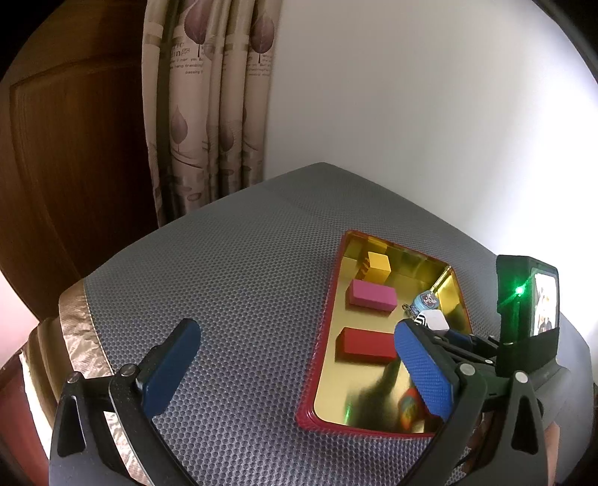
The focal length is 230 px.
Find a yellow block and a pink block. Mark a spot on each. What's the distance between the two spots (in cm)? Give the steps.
Yellow block: at (374, 270), depth: about 29.2 cm
Pink block: at (364, 294), depth: about 27.3 cm
Gap across the image: about 3.4 cm
Depth gap = 29.2 - 27.3 = 1.9 cm
Distance = sqrt(gap across the image^2 + depth gap^2) = sqrt(3.4^2 + 1.9^2) = 3.9 cm
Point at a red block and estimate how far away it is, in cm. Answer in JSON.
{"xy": [355, 345], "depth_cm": 21.7}
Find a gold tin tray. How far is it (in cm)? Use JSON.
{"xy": [345, 397], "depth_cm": 19.4}
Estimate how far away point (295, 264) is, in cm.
32.7
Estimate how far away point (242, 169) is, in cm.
80.5
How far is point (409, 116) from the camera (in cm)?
45.3
